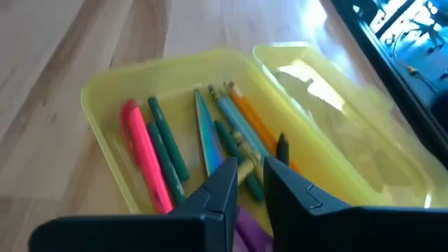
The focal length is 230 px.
The pink marker at x=143, y=164: how far in front of the fingers, along the direction the hand points?
About 3.8 cm along the axis.

How far should I advance the hand so its fingertips are level with the black pen at x=282, y=147?
7.1 cm.

How far does the pink marker at x=143, y=164 sit to either side of the jaws?
Just about 6.8 cm to the left.

The black pen at x=282, y=147 is on the left or the right of the end effector?
Easy: right.

